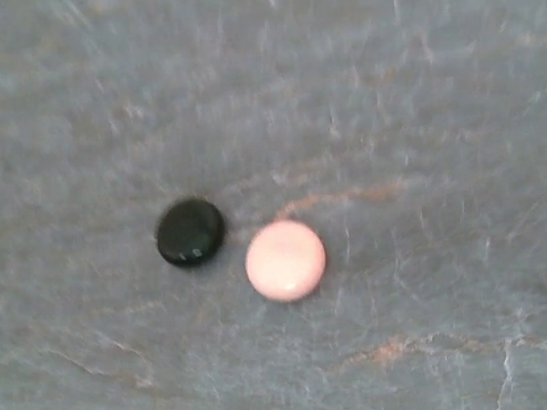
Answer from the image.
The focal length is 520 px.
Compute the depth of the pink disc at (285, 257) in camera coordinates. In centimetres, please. Roughly 30.8 centimeters from the viewpoint.
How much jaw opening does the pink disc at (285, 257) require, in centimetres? That'd be about 4.8 centimeters.
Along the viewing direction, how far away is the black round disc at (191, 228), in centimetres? 33.9 centimeters, roughly.
